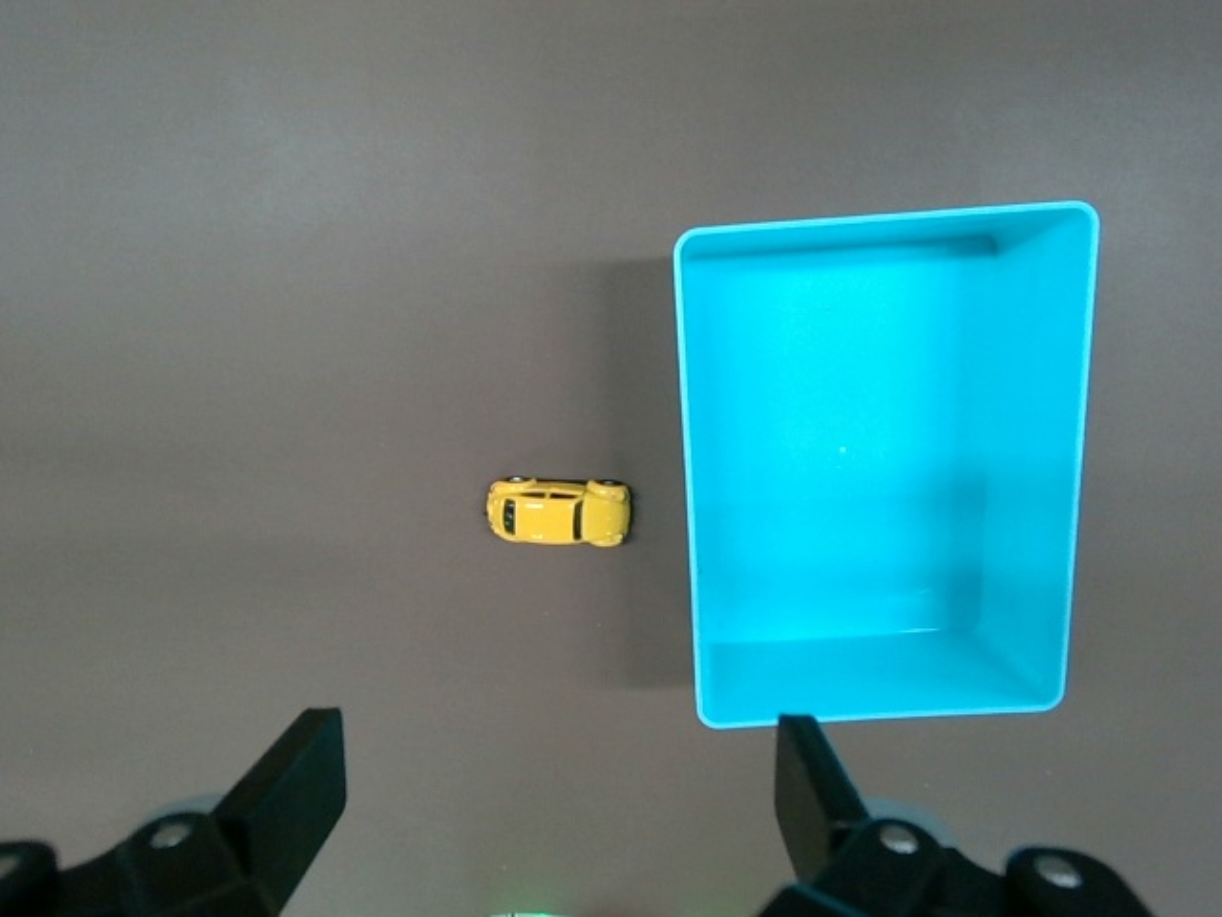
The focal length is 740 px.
Planning a pinch grasp on the yellow beetle car at <556, 514>: how wide is it? Answer in a sentence.
To fit around the yellow beetle car at <556, 514>, the fingers should spread 4.7cm.
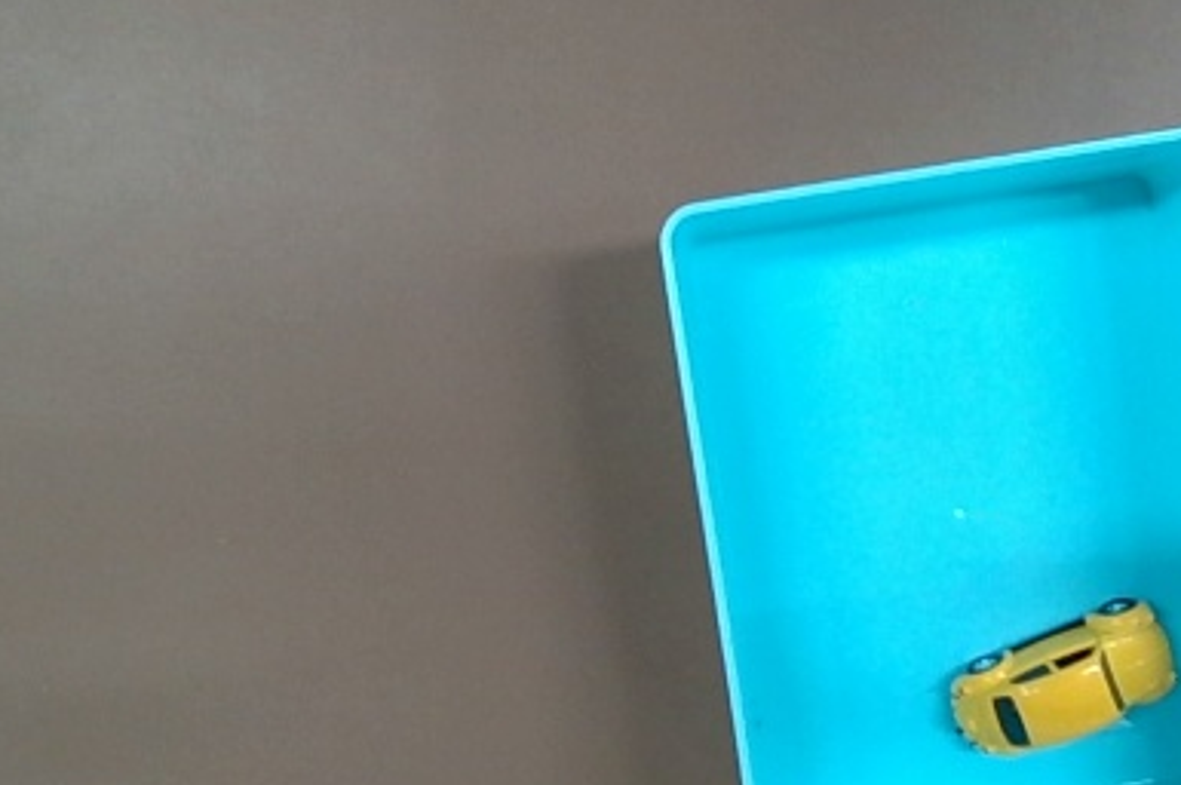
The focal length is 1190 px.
Planning a pinch grasp on the car at <1062, 676>: how wide is it? Answer in a sentence.
To fit around the car at <1062, 676>, the fingers should spread 4.9cm.
